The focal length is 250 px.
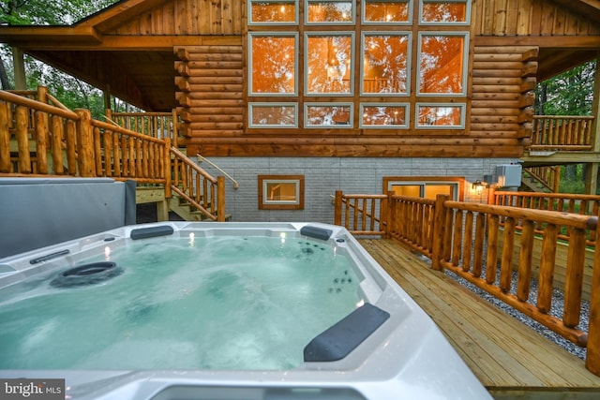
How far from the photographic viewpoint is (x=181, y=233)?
3094 mm

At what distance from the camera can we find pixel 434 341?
0.86m

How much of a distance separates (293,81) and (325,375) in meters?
5.32

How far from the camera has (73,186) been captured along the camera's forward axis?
2.31 m

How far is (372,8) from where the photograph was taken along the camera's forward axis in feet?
16.3

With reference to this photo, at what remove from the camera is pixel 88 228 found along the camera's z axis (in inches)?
101

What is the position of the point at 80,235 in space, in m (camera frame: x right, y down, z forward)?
(-2.21, 0.36, 2.48)

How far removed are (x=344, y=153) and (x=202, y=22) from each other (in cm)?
393

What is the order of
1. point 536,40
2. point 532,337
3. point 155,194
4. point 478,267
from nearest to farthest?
point 532,337 → point 478,267 → point 155,194 → point 536,40

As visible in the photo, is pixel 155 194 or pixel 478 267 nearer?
pixel 478 267

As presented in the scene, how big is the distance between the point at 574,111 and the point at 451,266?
14051mm

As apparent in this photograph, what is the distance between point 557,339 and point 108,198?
4689 millimetres

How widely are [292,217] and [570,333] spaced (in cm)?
429

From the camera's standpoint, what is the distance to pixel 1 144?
2121mm

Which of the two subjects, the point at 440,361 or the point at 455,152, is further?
the point at 455,152

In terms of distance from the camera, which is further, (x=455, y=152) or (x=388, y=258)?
(x=455, y=152)

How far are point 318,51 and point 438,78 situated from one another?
8.30 ft

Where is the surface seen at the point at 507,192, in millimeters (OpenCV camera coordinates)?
(4118, -149, 4895)

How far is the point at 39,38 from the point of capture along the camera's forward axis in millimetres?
4938

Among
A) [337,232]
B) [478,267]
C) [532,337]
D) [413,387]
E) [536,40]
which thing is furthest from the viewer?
[536,40]

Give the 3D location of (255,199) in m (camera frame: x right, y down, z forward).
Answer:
(-0.95, -0.02, 5.25)

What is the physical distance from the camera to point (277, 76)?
16.9ft

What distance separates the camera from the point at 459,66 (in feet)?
16.5
